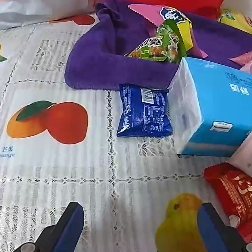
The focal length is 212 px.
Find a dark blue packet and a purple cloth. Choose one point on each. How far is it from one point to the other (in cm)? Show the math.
Dark blue packet: pixel (144, 112), depth ≈ 19.7 cm
Purple cloth: pixel (99, 57), depth ≈ 20.0 cm
Difference across the image ≈ 7.6 cm
Depth difference = 20.0 - 19.7 = 0.3 cm
Total distance = √(difference across the image² + depth difference²) = √(7.6² + 0.3²) = 7.6 cm
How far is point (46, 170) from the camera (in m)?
0.163
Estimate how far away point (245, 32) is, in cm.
35.5
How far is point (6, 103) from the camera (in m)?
0.190
